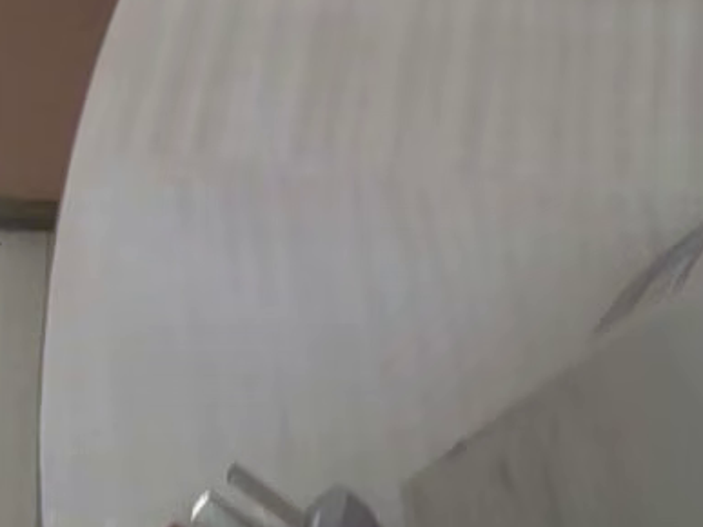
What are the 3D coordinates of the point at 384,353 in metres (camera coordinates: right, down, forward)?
(0.006, 0.018, 0.245)

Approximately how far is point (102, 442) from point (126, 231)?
0.044 metres

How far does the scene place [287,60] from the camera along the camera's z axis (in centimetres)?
26.3

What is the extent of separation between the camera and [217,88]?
0.258m

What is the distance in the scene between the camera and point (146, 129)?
0.828 ft

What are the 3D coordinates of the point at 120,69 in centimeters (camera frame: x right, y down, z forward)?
(-5.1, -4.2, 25.7)

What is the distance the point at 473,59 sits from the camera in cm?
27.0

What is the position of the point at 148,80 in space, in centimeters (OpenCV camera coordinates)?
(-4.5, -4.0, 25.6)

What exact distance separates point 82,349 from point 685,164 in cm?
13.8

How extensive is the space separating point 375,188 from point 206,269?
4.1 cm

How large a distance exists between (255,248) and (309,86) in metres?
0.040

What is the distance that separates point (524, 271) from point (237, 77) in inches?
2.96

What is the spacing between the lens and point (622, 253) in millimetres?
258

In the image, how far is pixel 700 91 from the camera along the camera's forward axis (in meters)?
0.276

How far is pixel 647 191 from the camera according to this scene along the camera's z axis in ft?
0.870

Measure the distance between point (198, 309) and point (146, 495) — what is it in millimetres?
39

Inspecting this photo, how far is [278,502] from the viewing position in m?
0.211

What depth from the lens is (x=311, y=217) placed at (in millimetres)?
252
